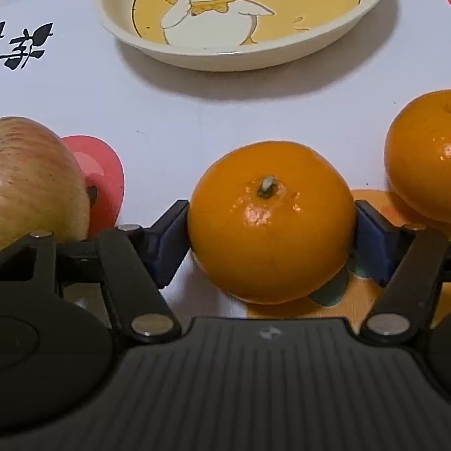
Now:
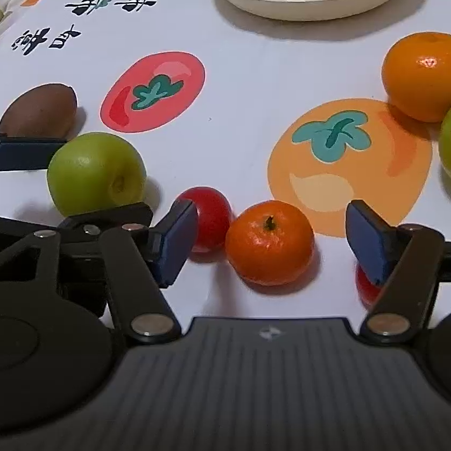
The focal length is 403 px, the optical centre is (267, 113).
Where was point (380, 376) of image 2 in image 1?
on the gripper
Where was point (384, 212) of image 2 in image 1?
hidden
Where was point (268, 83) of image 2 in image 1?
hidden
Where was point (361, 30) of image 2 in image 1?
[327, 73]
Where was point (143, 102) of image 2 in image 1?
hidden
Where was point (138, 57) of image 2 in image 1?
hidden
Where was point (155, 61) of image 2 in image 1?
hidden
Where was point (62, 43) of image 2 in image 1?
out of view
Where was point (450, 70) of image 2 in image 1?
out of view
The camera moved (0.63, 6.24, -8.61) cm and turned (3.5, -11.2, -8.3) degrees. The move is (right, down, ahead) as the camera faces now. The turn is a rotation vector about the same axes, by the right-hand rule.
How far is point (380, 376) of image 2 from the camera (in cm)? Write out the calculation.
Same point in image 1: it moves with the camera, so can't triangulate
Depth by eye ≈ 4.5 cm
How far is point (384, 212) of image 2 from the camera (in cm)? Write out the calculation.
Same point in image 1: hidden, so can't triangulate
Depth by eye ≈ 19.2 cm
